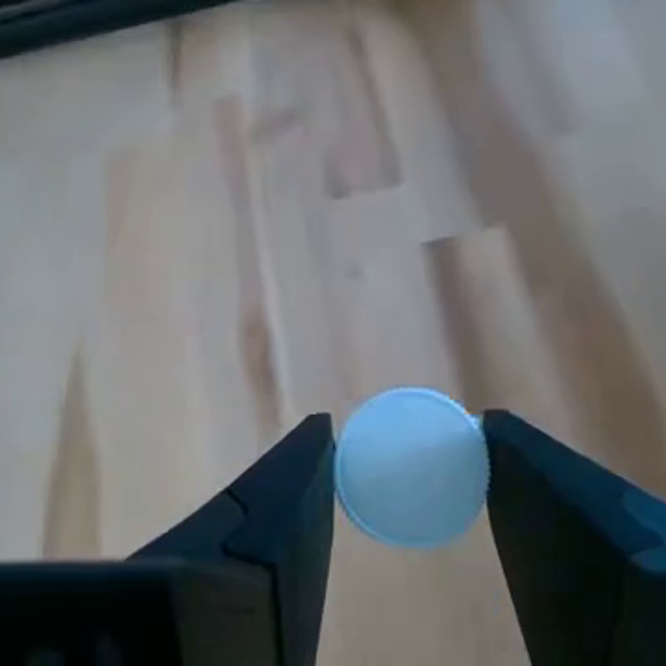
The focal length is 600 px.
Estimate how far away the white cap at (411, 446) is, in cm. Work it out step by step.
Actual size ~ 2.6 cm
Endpoints: (411, 389), (411, 546)
Apparent size = 546 - 389 = 157 px
Distance = focal length * actual size / apparent size = 600 * 2.6 / 157 = 9.9 cm
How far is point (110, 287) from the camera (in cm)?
33.4
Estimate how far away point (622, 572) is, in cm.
5.9
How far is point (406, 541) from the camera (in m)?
0.10
